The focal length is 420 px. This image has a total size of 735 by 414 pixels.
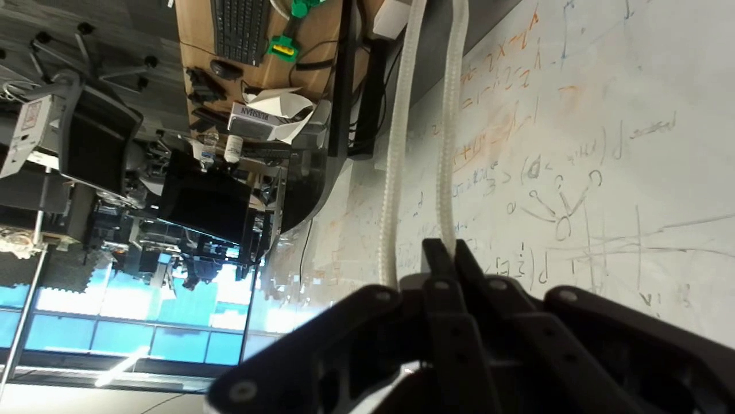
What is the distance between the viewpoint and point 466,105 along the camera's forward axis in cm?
88.6

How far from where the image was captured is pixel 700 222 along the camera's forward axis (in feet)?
1.311

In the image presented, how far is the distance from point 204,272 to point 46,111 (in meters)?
4.104

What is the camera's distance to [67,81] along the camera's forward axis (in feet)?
8.009

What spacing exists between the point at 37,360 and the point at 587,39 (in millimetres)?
7514

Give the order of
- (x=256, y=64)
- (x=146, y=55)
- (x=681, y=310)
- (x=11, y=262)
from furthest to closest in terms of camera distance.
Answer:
(x=11, y=262), (x=146, y=55), (x=256, y=64), (x=681, y=310)

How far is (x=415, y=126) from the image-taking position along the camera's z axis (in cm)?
112.5

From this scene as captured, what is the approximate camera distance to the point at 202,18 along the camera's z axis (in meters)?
1.279

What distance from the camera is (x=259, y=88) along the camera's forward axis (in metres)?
1.652

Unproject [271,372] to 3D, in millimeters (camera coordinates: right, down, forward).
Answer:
(-21, 35, 89)

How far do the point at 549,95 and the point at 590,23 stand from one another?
107mm

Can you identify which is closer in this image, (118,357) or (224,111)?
(224,111)

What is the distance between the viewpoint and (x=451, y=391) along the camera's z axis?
0.248 ft

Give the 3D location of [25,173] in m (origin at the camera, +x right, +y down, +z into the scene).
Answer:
(-2.613, -0.273, 3.206)

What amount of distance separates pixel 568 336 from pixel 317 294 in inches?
75.38

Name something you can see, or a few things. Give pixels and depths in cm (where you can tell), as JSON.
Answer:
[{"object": "white ropes", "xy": [447, 144]}, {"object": "computer keyboard", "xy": [238, 27], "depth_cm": 128.5}, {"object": "mouse", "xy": [225, 69], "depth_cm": 153.2}]

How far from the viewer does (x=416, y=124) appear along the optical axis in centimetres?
112.9

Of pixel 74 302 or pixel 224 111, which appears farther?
pixel 74 302
